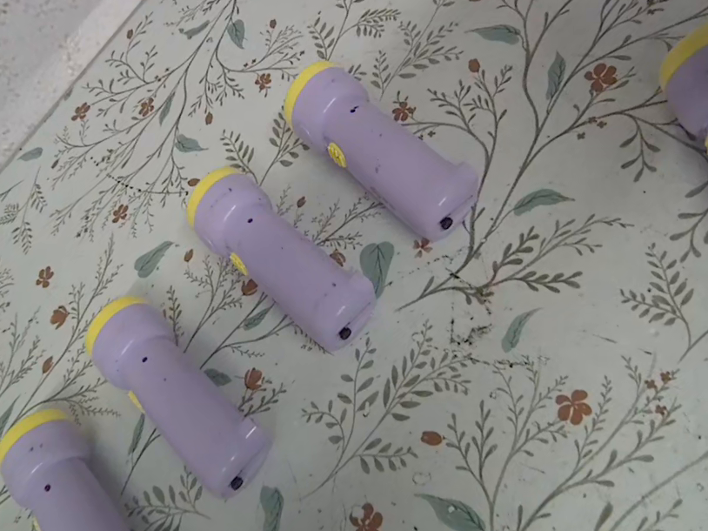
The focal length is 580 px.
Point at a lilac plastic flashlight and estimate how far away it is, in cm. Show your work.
Location: (425, 188)
Endpoints: (356, 180), (399, 123)
Apparent size = sqrt((399 - 356)^2 + (180 - 123)^2) = 71 px
True size ≈ 3.6 cm
Distance from the camera = focal length * true size / apparent size = 580 * 3.6 / 71 = 29.4 cm
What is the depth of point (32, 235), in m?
0.471
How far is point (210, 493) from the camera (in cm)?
31.2
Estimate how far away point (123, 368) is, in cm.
32.6
